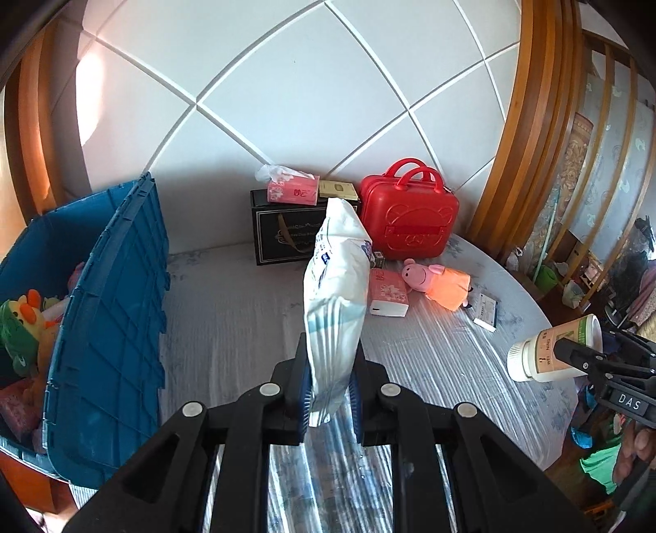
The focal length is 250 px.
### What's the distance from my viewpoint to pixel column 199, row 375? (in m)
It's about 0.430 metres away.

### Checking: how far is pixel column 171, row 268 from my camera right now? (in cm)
Around 64.3 centimetres.

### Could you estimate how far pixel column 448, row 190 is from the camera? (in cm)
64.9 centimetres or so.

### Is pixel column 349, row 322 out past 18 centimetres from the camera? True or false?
false

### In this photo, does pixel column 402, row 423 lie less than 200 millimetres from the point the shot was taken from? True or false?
true

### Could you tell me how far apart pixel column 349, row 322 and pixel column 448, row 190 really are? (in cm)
Approximately 71.9 centimetres.

